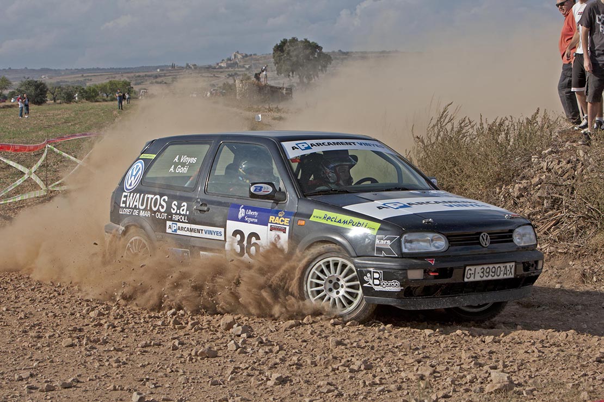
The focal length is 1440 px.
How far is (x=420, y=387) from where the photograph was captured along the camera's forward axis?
875 cm

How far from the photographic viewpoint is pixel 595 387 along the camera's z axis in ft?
28.9

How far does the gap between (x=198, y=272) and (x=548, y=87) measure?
2186 inches

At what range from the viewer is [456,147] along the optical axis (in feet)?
73.0

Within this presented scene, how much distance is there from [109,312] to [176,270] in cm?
74

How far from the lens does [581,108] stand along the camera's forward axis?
20094 millimetres

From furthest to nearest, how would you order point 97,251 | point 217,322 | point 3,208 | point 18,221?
point 3,208
point 18,221
point 97,251
point 217,322

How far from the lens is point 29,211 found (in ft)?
88.1

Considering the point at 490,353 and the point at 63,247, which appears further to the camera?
the point at 63,247

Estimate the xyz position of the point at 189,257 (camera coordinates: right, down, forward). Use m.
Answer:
(-1.10, 0.55, 13.95)

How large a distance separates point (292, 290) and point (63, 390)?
11.2ft

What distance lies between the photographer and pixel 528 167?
19875mm

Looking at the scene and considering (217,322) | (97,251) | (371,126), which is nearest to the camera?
(217,322)

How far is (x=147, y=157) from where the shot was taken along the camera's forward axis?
1567 centimetres

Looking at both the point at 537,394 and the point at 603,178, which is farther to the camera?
the point at 603,178

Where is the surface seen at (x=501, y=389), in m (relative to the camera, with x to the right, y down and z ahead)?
(1.21, 1.14, 8.68)

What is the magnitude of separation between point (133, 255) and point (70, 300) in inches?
33.5

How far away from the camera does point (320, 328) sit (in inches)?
456

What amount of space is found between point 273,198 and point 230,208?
0.70 meters

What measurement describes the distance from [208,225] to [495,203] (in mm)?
7297

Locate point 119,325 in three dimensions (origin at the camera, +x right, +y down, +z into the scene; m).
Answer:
(-1.57, 1.08, 12.41)

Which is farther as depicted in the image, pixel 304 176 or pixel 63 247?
pixel 63 247

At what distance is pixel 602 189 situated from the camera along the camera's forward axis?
16484mm
